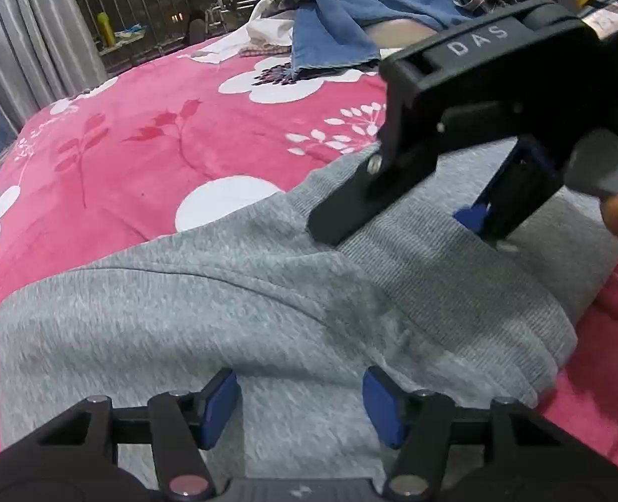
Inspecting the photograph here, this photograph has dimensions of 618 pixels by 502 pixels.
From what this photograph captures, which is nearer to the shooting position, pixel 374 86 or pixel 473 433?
pixel 473 433

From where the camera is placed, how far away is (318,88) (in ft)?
1.427

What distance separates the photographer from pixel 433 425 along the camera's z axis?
7.9 cm

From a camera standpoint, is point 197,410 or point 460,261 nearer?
point 197,410

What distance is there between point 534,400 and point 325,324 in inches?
3.97

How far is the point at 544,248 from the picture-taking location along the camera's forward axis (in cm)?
17.3

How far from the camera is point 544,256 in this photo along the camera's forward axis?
170 mm

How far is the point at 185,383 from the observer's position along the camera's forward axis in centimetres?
15.1

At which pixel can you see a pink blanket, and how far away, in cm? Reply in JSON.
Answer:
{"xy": [137, 147], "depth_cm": 41.5}

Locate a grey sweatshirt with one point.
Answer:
[207,327]

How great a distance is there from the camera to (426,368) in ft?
0.497

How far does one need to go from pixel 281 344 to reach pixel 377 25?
51.1 centimetres

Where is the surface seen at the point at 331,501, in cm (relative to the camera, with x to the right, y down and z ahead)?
(0.4, 4.3, 5.3)

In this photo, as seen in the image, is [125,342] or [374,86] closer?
[125,342]

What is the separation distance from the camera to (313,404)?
5.71 inches

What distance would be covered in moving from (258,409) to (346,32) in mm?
523

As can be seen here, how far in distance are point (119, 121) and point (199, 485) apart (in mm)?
591

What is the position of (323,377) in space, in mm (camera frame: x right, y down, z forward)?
(6, 53, 151)

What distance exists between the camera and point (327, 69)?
0.481 metres
